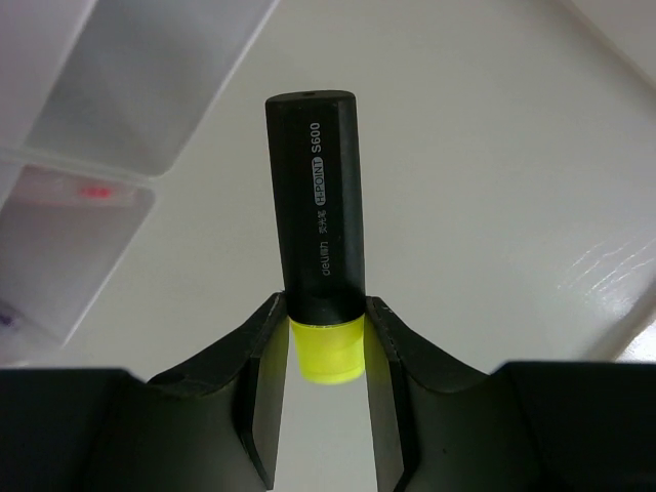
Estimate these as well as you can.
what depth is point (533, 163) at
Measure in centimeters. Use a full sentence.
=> From the lens, point (533, 163) is about 29.0 centimeters away.
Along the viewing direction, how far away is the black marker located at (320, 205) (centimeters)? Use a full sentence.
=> The black marker located at (320, 205) is at a depth of 12.3 centimeters.
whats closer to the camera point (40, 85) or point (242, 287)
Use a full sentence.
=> When point (40, 85) and point (242, 287) are compared by distance to the camera, the closer is point (40, 85).
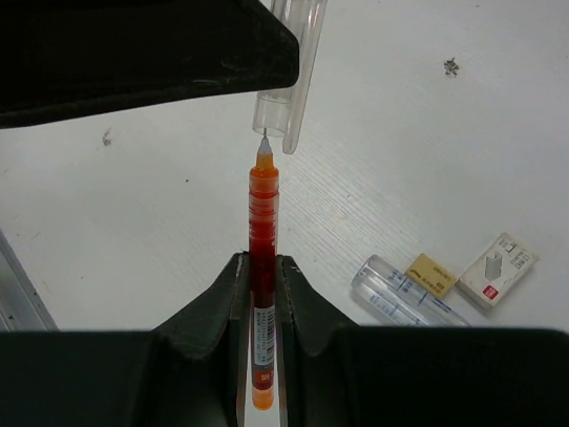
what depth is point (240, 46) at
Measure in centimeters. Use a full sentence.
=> From the lens, point (240, 46) is about 9.8 centimeters away.
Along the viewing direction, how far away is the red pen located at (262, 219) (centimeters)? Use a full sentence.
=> The red pen located at (262, 219) is at a depth of 13.3 centimeters.
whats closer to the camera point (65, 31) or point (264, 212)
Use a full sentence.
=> When point (65, 31) and point (264, 212) are compared by distance to the camera, the closer is point (65, 31).
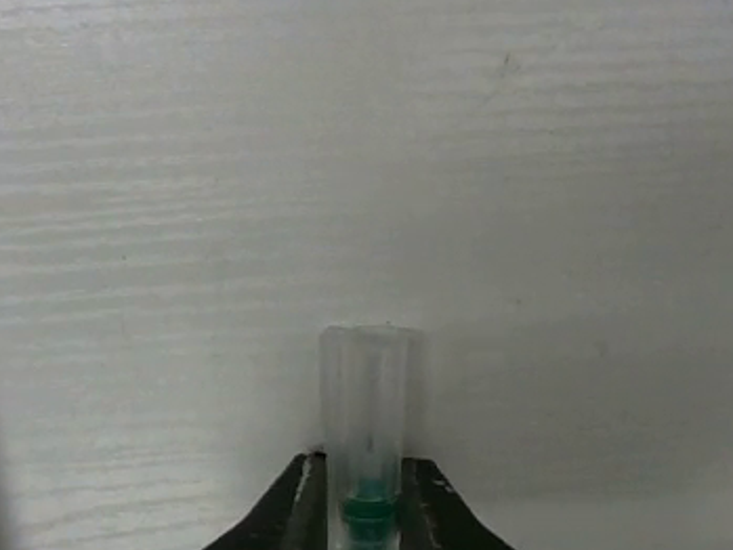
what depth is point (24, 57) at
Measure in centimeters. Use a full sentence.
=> From the lens, point (24, 57) is about 13.1 centimeters away.
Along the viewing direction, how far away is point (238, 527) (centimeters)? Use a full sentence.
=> Point (238, 527) is at a depth of 10.4 centimeters.
